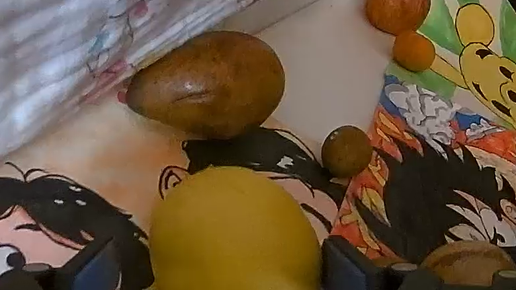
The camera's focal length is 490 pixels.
The brown oval fruit at pixel (x=217, y=86) is roughly 64 millimetres across.
The brown oval fruit at pixel (x=217, y=86) is at a depth of 212 millimetres.
The depth at the speckled yellow fruit at pixel (x=232, y=244) is 130 millimetres.
